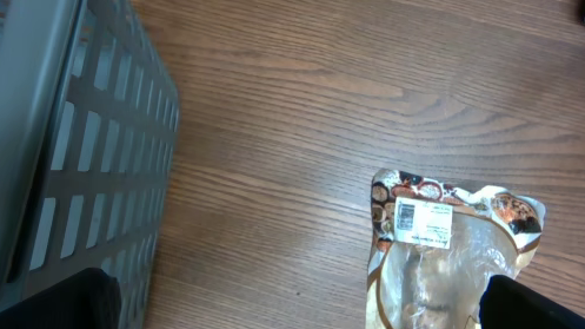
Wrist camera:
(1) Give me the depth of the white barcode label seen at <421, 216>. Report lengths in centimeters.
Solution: approx. 34 cm
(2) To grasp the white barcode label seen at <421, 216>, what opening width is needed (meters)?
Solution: approx. 0.05 m
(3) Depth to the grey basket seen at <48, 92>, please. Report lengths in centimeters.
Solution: approx. 11 cm
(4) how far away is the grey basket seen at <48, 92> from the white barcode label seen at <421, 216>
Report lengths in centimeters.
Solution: approx. 30 cm
